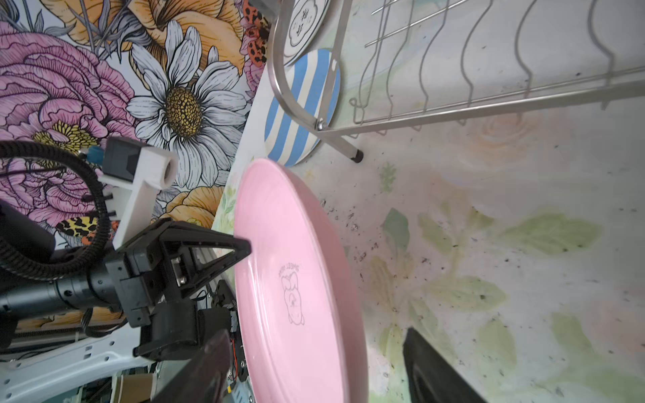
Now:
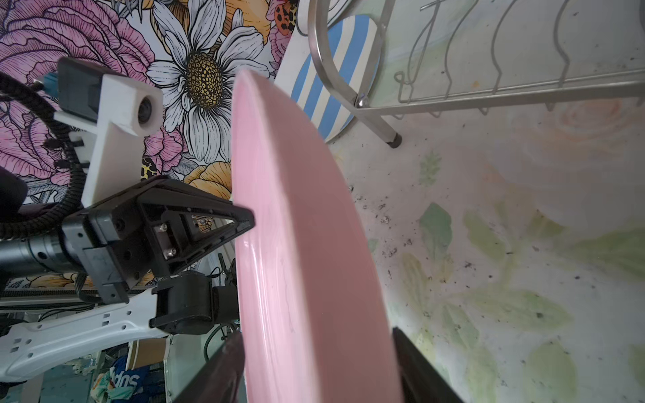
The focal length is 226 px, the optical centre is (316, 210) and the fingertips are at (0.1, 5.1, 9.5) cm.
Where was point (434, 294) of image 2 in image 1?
[399, 290]
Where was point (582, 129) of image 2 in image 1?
[497, 137]
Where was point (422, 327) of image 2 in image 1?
[392, 322]
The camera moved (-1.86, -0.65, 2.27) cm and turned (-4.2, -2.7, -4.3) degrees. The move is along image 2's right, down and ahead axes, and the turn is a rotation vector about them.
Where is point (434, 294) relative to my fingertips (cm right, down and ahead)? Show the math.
In image 1: (399, 290)
Lens distortion: small
Without the rotation = (399, 290) rotated by (4.2, 2.7, 4.3) degrees = (404, 279)
Disparity in x = 404 - 434 = -30 px
Pixels from centre = 404 - 316 = 88 px
Depth = (focal length · move right - pixels from centre · move ahead) / disparity = (226 · (-1.86) - 88 · 2.27) / (-30) = (-420.36 - 199.76) / (-30) = -620.12 / (-30) = 20.7 cm
Right of the camera ≈ 10.8 cm
Down from the camera ≈ 7.1 cm
From the fingertips = (right, down, depth) - fingertips = (10.8, 7.1, 20.7) - (0.1, 5.1, 9.5) = (10.7, 2.0, 11.2) cm
If I closed now, would that point be between the fingertips? no
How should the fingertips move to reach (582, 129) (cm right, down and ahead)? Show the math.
In image 1: (497, 137)
Lens distortion: small
Without the rotation = (497, 137) rotated by (4.2, 2.7, 4.3) degrees = (526, 130)
Disparity in x = 526 - 582 = -56 px
Pixels from centre = 526 - 316 = 210 px
Depth = (focal length · move right - pixels from centre · move ahead) / disparity = (226 · (-1.86) - 210 · 2.27) / (-56) = (-420.36 - 476.7) / (-56) = -897.06 / (-56) = 16.0 cm
Right of the camera ≈ 18.8 cm
Down from the camera ≈ -5.4 cm
From the fingertips = (right, down, depth) - fingertips = (18.8, -5.4, 16.0) - (0.1, 5.1, 9.5) = (18.7, -10.5, 6.5) cm
If I closed now, would that point be between the fingertips? no
